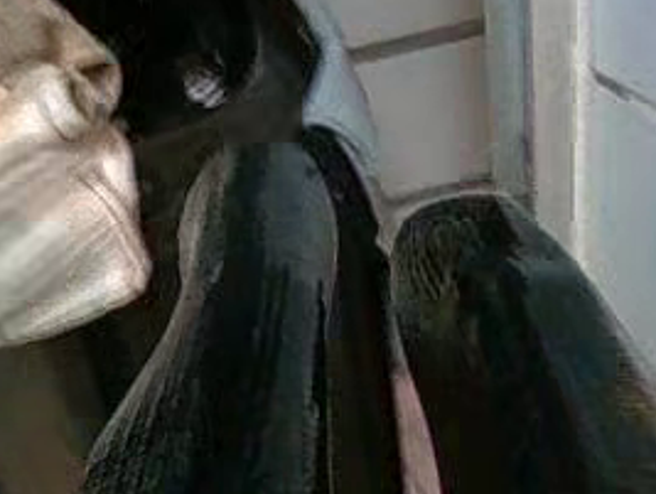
Query: What's the distance to the point at [544, 423] from the camera position?
Result: 6.6 centimeters
Query: The point at [600, 217] from the point at [232, 170], distance?
Result: 30.7 centimeters
Query: the point at [524, 357] vs the point at [421, 254], which is further away
Result: the point at [421, 254]
Query: Which of the point at [205, 207] and the point at [308, 360] is the camera farther from?
Result: the point at [205, 207]
Query: The point at [232, 170] and the point at [600, 217]: which one is nearer to the camera?
Result: the point at [232, 170]
